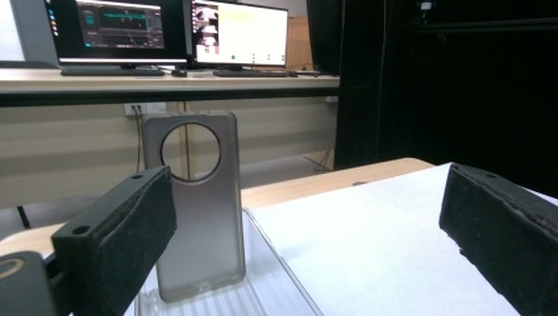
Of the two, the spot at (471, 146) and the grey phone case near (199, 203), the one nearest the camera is the grey phone case near (199, 203).
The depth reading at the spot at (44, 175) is 1.16 m.
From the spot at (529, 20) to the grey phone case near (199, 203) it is 1.39 m.
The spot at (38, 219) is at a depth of 1.58 m.
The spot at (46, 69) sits 1.52 m from the camera.
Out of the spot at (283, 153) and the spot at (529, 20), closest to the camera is the spot at (529, 20).
